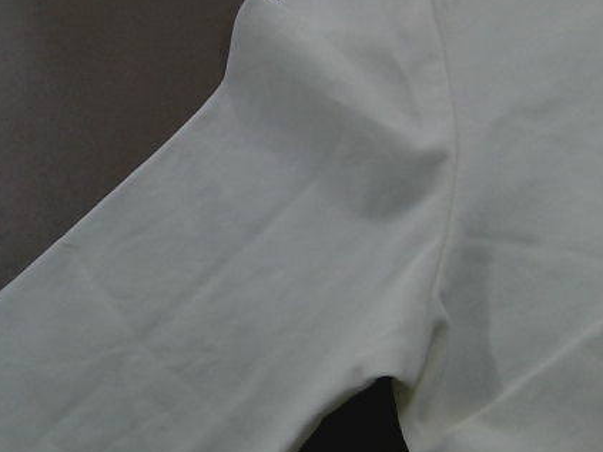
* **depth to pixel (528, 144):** 9.7 in
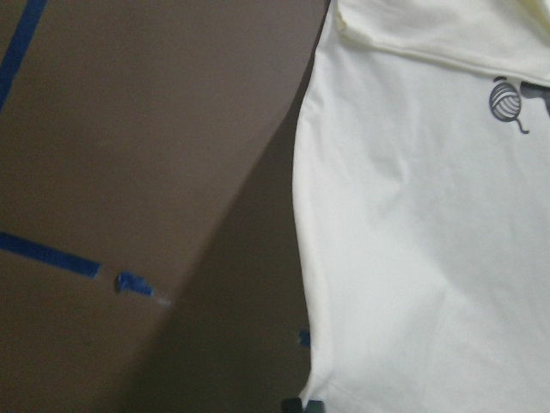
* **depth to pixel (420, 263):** 12.4 in
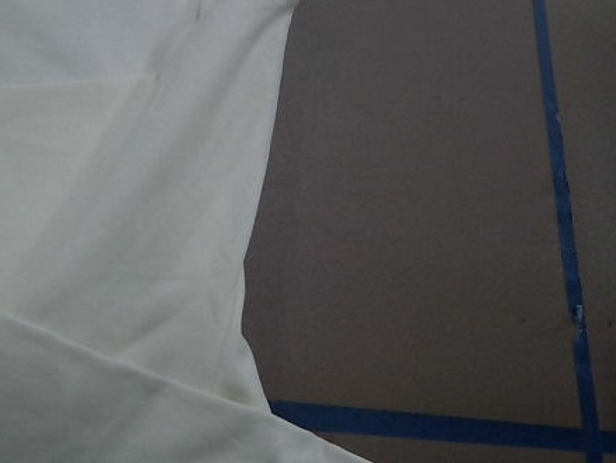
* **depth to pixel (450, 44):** 13.7 in
